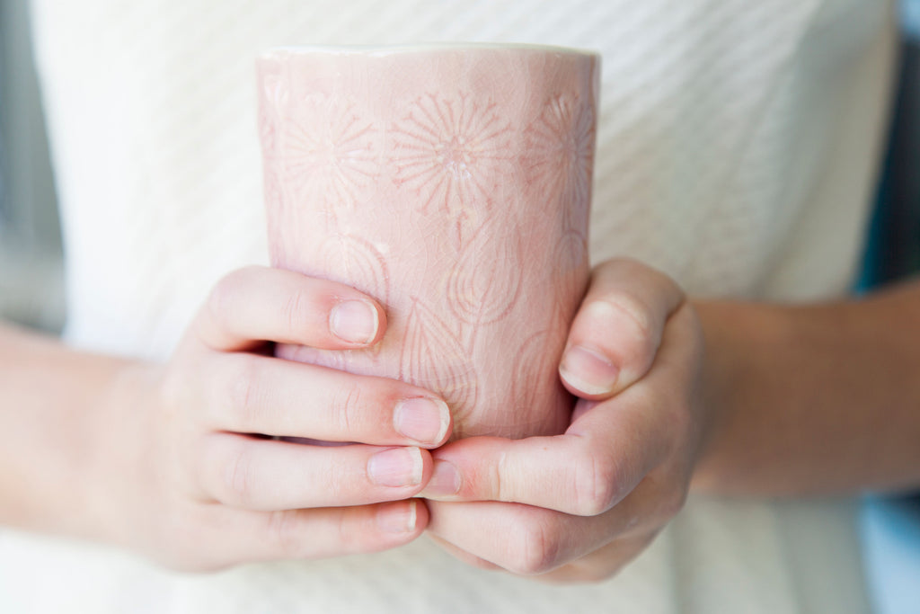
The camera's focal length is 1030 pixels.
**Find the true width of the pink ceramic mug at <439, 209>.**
Edge to edge, the pink ceramic mug at <439, 209> spans 8.7 cm.

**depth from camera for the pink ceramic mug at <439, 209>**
The distance from the camera to the pink ceramic mug at <439, 209> is 23.2 cm.

